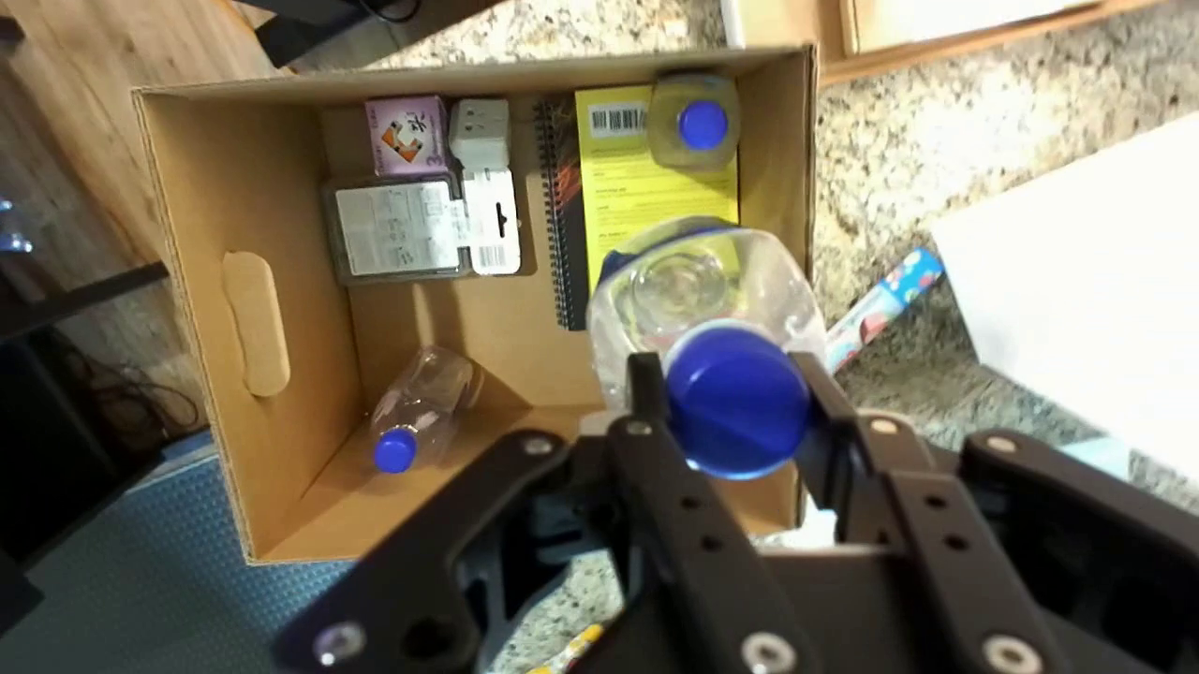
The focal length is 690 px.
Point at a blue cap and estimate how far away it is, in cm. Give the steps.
Pixel: (738, 391)
Edge pixels: (738, 329), (738, 478)
Span in the image = 478 - 329 = 149 px
Physical span ≈ 3.4 cm
Distance = focal length × physical span / span in the image = 690 × 3.4 / 149 = 15.7 cm
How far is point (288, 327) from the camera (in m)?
0.536
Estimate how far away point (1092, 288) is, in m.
0.547
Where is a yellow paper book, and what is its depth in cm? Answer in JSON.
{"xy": [639, 193], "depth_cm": 61.0}
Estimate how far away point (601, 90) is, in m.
0.583
